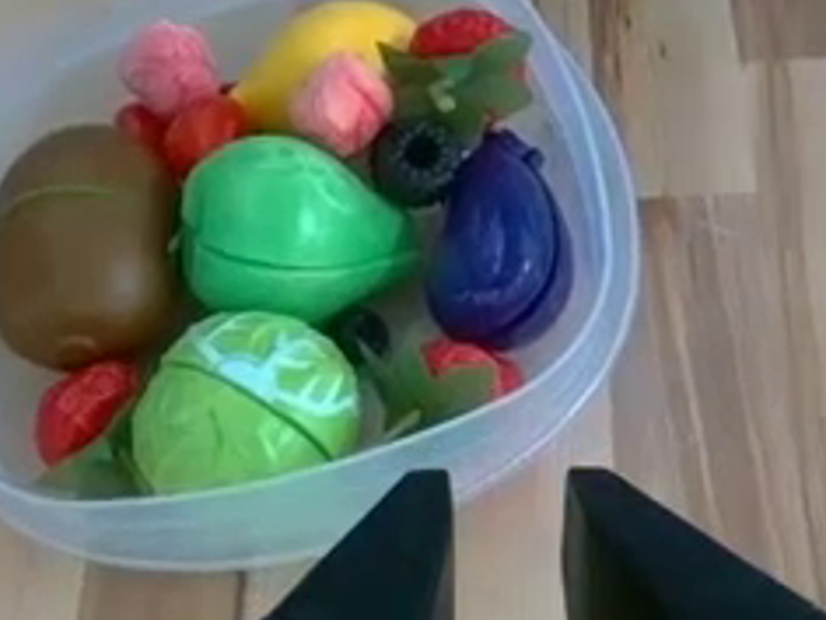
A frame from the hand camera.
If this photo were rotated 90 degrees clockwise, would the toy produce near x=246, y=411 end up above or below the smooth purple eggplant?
above
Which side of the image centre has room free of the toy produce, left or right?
right
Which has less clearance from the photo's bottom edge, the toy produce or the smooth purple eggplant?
the toy produce
